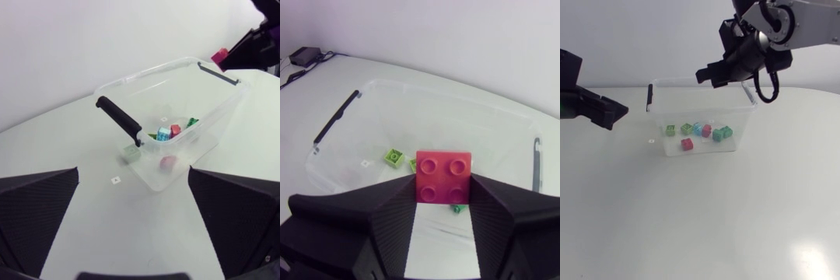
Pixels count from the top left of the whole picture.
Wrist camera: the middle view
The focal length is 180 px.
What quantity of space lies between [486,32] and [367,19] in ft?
1.419

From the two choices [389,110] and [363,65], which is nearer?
[389,110]

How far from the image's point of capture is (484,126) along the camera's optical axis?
25.3 centimetres

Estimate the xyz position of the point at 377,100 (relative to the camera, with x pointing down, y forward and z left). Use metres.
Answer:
(-0.067, 0.297, 0.075)

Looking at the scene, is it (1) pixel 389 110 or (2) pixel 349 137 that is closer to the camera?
(2) pixel 349 137

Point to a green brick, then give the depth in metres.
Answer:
(393, 158), 0.376 metres

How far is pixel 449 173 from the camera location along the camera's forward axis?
0.098 meters

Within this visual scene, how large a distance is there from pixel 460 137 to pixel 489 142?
0.049 m

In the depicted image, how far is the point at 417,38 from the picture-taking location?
50.4cm

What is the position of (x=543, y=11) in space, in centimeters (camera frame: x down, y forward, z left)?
(-30.1, 25.5, -27.7)

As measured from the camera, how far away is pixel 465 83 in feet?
1.802

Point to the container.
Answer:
[435, 89]

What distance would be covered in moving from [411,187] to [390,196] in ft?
0.093

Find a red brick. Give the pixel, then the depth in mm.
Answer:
(445, 175), 98 mm

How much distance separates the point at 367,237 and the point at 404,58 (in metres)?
0.646

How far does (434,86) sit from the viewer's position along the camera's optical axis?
54.2cm

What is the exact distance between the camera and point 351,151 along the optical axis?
27.5 cm

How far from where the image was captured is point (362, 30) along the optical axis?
0.577 m

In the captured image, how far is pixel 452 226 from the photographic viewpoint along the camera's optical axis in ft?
0.983

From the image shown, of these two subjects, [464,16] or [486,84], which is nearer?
[464,16]
